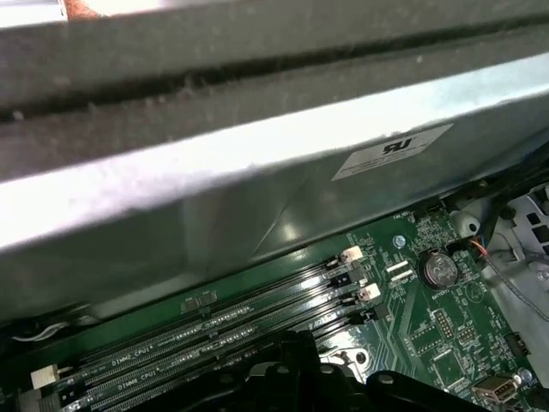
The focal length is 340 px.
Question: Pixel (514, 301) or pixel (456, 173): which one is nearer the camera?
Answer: pixel (456, 173)

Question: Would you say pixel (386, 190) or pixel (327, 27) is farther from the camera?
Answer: My answer is pixel (386, 190).

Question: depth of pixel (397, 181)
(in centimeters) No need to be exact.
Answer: Pixel (397, 181) sits about 13 centimeters away.

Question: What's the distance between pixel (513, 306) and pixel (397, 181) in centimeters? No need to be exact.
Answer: The distance is about 16 centimeters.

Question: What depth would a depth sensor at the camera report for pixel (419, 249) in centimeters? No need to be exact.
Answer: Close to 20 centimeters.

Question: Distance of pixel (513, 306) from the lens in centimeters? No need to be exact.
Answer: Approximately 22 centimeters.

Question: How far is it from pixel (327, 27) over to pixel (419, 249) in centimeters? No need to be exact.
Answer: Roughly 19 centimeters.

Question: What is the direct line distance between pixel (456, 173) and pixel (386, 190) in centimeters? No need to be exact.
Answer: Approximately 6 centimeters.

